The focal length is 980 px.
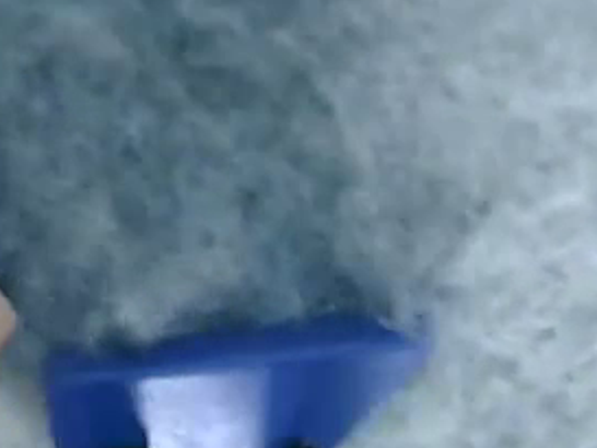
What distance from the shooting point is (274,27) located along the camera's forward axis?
112mm

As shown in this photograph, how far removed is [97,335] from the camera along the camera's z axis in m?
0.121

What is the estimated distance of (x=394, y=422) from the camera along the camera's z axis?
4.99 inches

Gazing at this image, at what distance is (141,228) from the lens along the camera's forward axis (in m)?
0.117

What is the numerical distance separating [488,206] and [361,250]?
0.016 meters

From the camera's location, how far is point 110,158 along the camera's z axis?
115 mm

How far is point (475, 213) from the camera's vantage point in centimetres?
12.0

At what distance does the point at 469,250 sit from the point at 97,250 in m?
0.045

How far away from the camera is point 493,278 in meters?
0.123

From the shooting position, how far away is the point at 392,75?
0.115 meters

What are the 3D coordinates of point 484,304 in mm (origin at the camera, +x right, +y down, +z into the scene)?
(23, 10, 123)

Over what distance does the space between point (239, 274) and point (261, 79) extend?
23mm

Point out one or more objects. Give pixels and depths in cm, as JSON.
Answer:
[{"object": "grey carpet", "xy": [587, 101], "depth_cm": 11.7}, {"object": "blue triangle", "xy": [228, 398], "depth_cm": 11.7}]

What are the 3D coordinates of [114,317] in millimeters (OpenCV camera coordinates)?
(-23, 12, 120)

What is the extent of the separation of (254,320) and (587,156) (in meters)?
0.044
